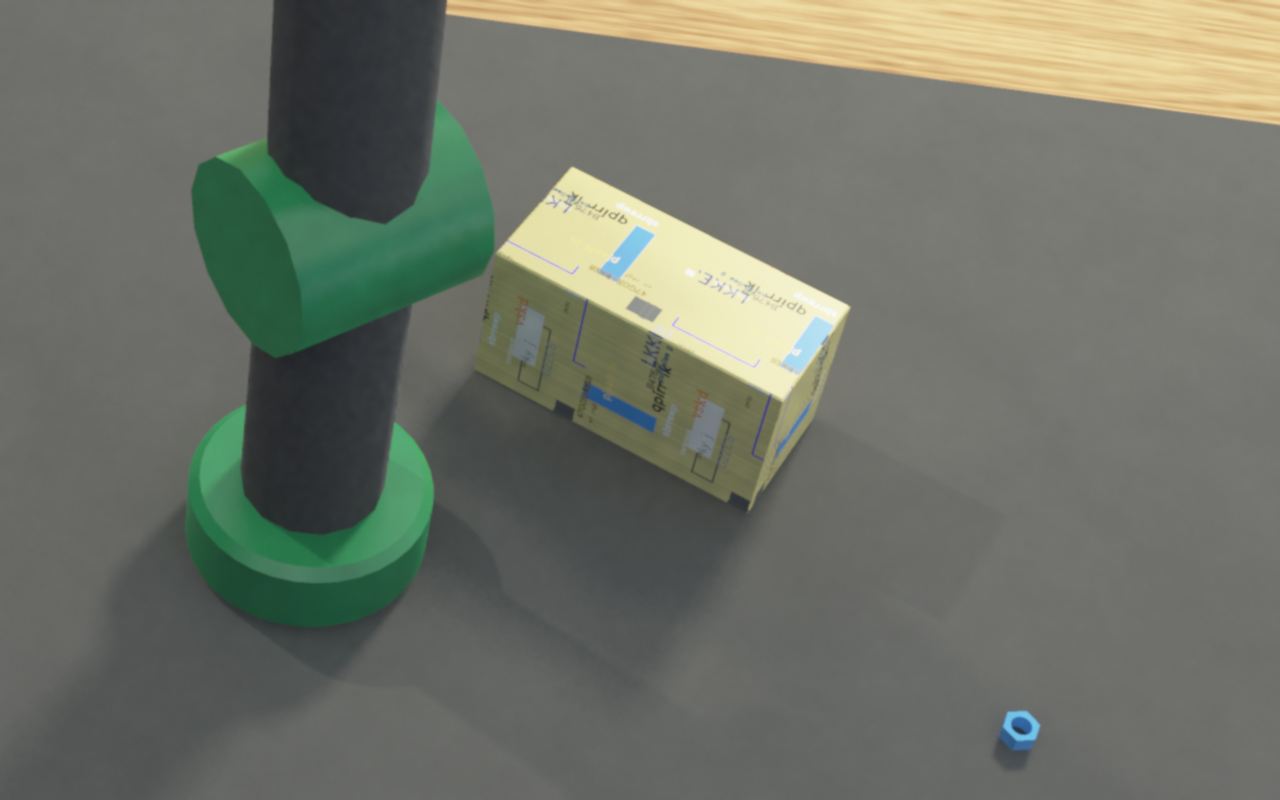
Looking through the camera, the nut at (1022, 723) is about 0.985 meters away.
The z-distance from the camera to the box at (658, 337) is 0.995 meters.
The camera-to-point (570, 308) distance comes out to 1.009 meters.
